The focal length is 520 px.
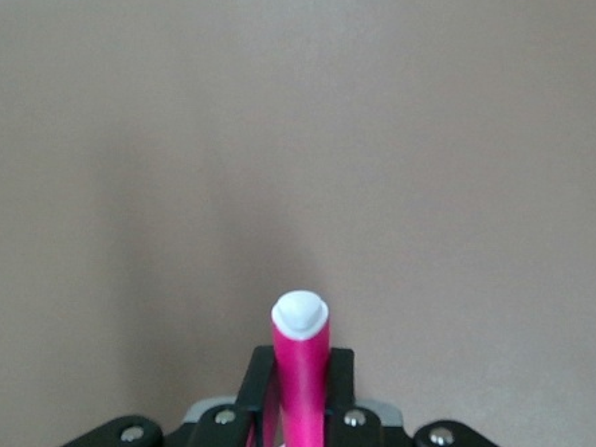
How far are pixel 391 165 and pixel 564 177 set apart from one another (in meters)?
0.121

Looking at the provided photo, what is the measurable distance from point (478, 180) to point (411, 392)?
0.487 ft

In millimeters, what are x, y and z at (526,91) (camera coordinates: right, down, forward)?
(170, -98, 367)

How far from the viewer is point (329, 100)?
386 mm

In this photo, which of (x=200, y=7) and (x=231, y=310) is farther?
(x=200, y=7)

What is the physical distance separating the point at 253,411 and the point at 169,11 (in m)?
0.386

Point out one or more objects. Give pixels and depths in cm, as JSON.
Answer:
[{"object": "pen", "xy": [301, 404], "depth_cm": 14.8}]

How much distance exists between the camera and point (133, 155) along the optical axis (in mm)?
393

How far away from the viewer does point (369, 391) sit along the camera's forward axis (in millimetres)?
324

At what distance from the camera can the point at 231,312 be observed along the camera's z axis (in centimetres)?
34.9

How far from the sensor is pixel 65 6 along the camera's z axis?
1.457ft

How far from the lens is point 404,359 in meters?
0.327

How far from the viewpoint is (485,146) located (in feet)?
1.180

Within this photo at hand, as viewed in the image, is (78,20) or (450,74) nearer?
(450,74)

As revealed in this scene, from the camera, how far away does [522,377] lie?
0.314 metres

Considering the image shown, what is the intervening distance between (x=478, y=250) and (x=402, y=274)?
0.177 ft

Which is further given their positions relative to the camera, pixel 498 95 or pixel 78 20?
pixel 78 20

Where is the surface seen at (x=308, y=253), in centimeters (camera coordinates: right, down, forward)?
(0.7, 2.0, 35.4)
